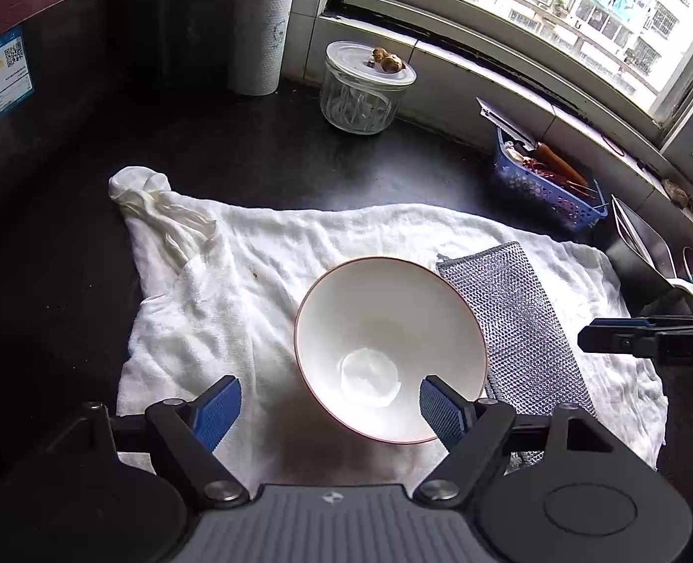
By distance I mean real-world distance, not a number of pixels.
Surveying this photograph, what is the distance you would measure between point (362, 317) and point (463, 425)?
13.9cm

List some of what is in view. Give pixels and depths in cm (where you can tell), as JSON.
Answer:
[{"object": "white bowl", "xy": [390, 349], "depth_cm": 24.0}, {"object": "white patterned cylinder", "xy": [260, 27], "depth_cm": 33.1}, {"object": "lidded glass jar", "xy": [361, 92]}, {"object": "silver mesh scrubbing cloth", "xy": [517, 329]}, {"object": "white towel", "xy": [234, 279], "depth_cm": 24.8}]

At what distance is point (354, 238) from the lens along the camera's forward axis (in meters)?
0.31

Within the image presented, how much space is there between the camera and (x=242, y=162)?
0.33m

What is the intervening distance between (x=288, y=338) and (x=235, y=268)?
0.220 feet

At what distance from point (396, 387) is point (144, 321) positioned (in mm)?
171

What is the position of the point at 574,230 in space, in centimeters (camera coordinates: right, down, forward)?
(28.7, -6.5, 39.9)

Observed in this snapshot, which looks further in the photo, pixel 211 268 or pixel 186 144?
pixel 186 144

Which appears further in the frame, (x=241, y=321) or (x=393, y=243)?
(x=393, y=243)

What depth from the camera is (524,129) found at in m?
0.41

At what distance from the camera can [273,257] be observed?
0.28 m

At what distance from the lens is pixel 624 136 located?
1.294 ft

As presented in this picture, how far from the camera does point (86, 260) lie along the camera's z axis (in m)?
0.23

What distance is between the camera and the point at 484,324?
0.29 meters

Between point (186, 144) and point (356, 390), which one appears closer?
point (356, 390)

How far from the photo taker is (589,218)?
0.37m

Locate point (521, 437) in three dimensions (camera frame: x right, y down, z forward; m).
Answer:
(0.049, 0.042, 0.087)

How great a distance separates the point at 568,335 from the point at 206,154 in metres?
0.39
